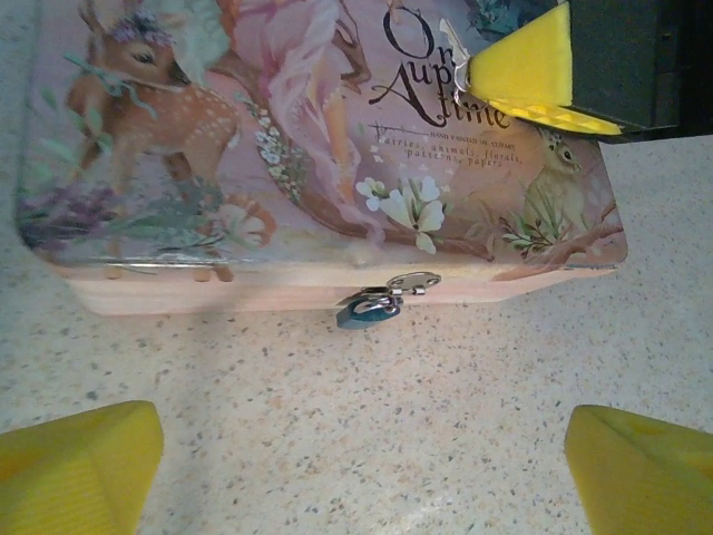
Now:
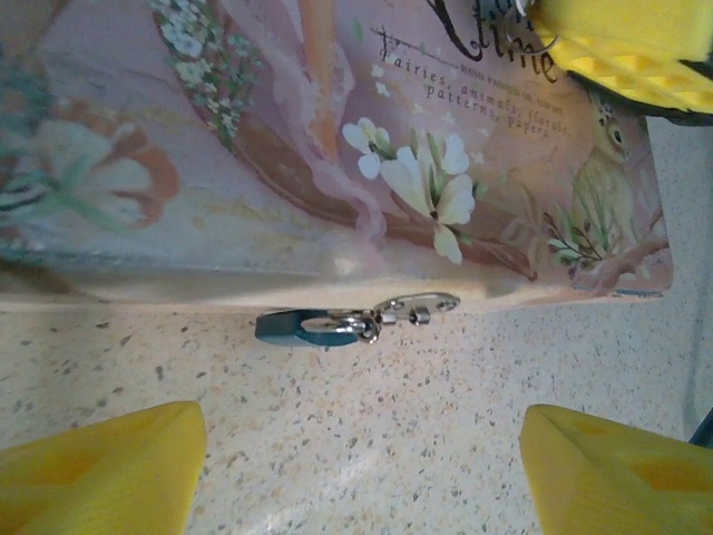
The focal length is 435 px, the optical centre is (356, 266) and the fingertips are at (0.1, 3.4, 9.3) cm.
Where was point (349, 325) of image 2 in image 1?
[379, 303]
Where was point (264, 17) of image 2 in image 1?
[308, 134]
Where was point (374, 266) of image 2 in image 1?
[379, 258]
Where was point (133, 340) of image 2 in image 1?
[249, 330]
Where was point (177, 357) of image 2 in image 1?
[276, 342]
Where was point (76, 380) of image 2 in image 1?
[217, 353]
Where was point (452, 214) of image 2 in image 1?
[428, 225]
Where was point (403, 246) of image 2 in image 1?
[396, 246]
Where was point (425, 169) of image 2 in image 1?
[408, 201]
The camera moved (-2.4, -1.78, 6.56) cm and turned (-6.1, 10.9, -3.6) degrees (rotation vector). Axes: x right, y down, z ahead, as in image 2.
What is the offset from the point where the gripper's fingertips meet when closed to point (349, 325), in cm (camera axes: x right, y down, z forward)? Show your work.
Match in image 1: (379, 303)
Lens distortion: small
Without the rotation = (379, 303) rotated by (6.1, -10.9, 3.6) degrees = (295, 255)
Shift in y = 255 - 325 = -70 px
Pixels from centre = 255 - 266 = -11 px
Depth = (focal length * move down - pixels from centre * move ahead) / shift = (435 * (-1.78) - (-11) * 6.56) / (-70) = (-774.3 - (-72.16)) / (-70) = -702.14 / (-70) = 10.0 cm
Right of the camera = (x - centre x) * depth / focal length = (349 - 356) * 10.0 / 435 = -0.2 cm
Down from the camera = (y - centre y) * depth / focal length = (325 - 266) * 10.0 / 435 = 1.4 cm
Offset = (right, down, depth) - fingertips = (-0.2, 1.4, 10.0) - (0.1, 3.4, 9.3) = (-0.3, -2.0, 0.7) cm
Is that point where the fingertips would close? no
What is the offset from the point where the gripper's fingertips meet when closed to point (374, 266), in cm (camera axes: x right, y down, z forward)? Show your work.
Match in image 1: (379, 258)
Lens distortion: small
Without the rotation = (379, 258) rotated by (6.1, -10.9, 3.6) degrees = (298, 210)
Shift in x = 298 - 374 = -76 px
Pixels from centre = 298 - 356 = -58 px
Depth = (focal length * move right - pixels from centre * move ahead) / shift = (435 * (-2.4) - (-58) * 6.56) / (-76) = (-1044 - (-380.48)) / (-76) = -663.52 / (-76) = 8.7 cm
Right of the camera = (x - centre x) * depth / focal length = (374 - 356) * 8.7 / 435 = 0.4 cm
Down from the camera = (y - centre y) * depth / focal length = (266 - 266) * 8.7 / 435 = 0.0 cm
Offset = (right, down, depth) - fingertips = (0.4, 0.0, 8.7) - (0.1, 3.4, 9.3) = (0.3, -3.4, -0.6) cm
Is that point where the fingertips would close? no
